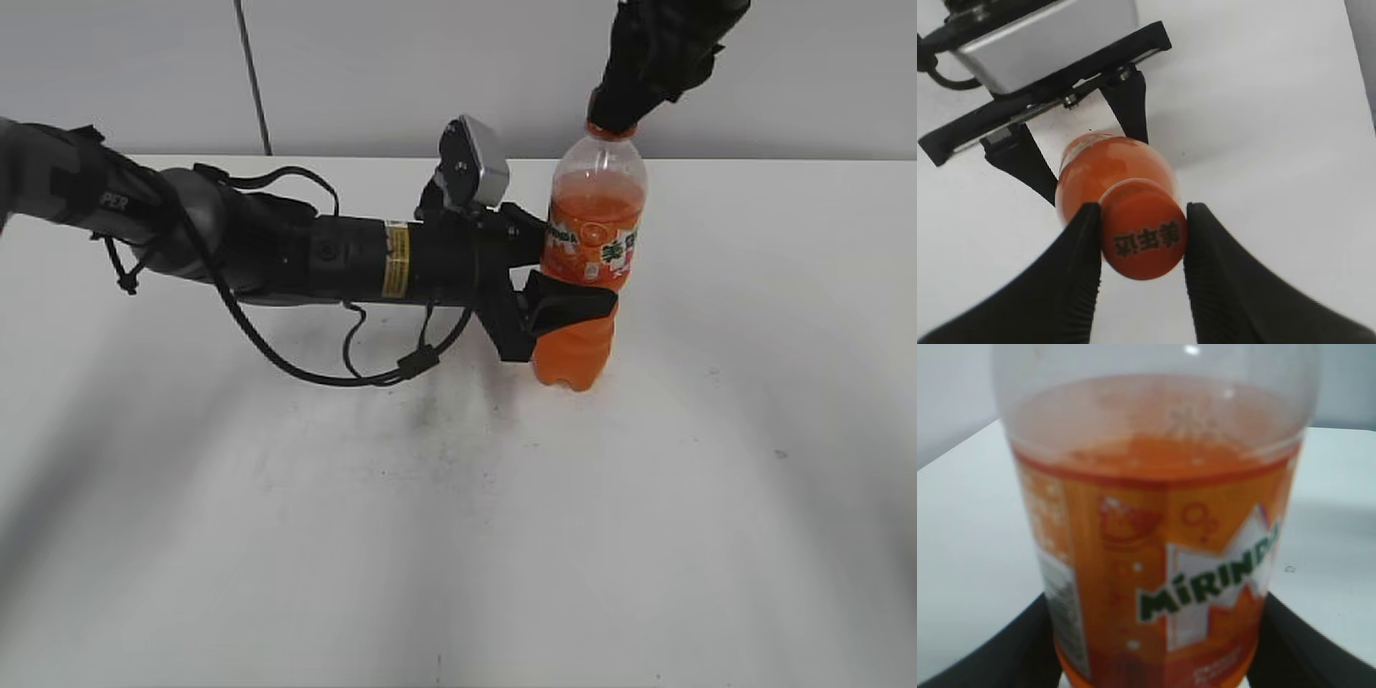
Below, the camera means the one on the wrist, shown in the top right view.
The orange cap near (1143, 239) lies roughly 8 mm from the fingertips.
